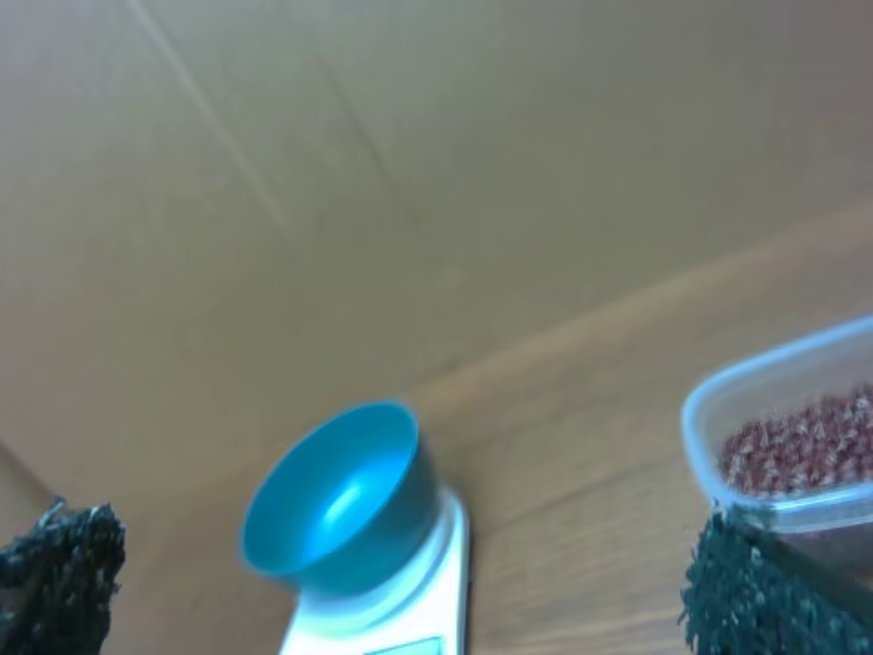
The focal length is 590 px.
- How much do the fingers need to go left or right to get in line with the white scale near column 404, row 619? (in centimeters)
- left: 0.8 cm
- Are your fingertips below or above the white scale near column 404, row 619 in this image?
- above
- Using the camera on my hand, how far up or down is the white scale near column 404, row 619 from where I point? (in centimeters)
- down: 28.8 cm
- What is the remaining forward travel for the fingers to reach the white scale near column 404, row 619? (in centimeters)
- 21.8 cm
